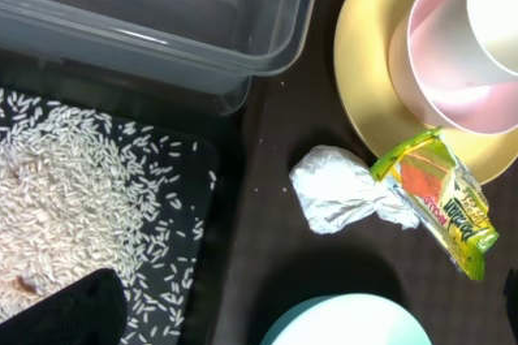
> In a straight line, how far is the white bowl located at (349, 333) from the fingertips (inches)?
8.0
> On which side, left or right, of the fingers is the snack wrapper located at (421, 169)?
right
> Test item: indicate whether the white cup is located left or right of the gripper.
right
> Given the gripper's current pointing direction, how far ahead of the fingertips is the snack wrapper located at (421, 169) (inches)?
6.7
> Along the gripper's forward direction, how far do the fingertips have left to the white cup (inches)?
7.6
> The white cup relative to the end effector axis, up/down, as seen from the wrist camera (inches)? Count up as positive.
+0.5
